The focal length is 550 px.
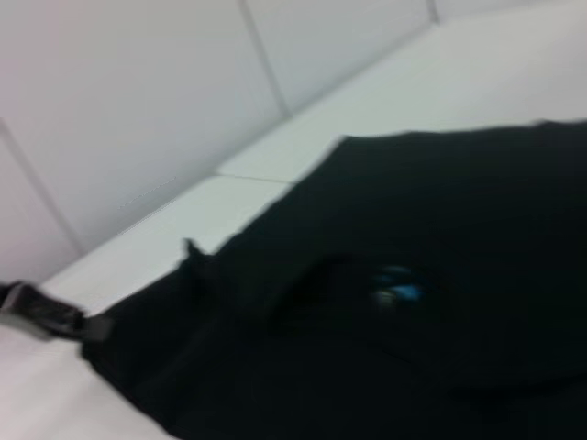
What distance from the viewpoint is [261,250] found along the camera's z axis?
1.838ft

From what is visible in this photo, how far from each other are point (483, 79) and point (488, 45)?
0.15m

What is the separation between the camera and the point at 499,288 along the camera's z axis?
0.38 m

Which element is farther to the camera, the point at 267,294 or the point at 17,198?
the point at 17,198

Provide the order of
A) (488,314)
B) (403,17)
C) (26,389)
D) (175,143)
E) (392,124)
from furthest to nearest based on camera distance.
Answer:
(403,17) → (175,143) → (392,124) → (26,389) → (488,314)

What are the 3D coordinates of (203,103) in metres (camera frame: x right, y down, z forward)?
(-0.151, -0.187, 0.878)

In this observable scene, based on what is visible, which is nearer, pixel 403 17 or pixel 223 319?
pixel 223 319

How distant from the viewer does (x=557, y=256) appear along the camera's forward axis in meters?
0.38

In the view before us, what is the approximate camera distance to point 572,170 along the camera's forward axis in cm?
46.6

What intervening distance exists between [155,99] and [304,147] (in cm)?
23.8

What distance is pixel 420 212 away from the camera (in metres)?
0.51

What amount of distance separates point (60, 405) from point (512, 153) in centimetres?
46.4

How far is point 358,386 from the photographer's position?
35.3 centimetres

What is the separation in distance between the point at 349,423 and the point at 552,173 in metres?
0.28

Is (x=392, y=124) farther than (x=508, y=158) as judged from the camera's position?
Yes

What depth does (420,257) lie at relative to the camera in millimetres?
446

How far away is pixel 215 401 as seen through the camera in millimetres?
396

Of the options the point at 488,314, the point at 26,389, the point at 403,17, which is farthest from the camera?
the point at 403,17

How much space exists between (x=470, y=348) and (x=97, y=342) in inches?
13.35

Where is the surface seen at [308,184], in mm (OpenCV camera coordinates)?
(11, -44, 664)

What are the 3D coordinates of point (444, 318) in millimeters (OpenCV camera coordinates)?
(97, 65, 373)

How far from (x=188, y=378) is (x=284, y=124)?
59.0 centimetres

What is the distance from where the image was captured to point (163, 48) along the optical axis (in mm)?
827
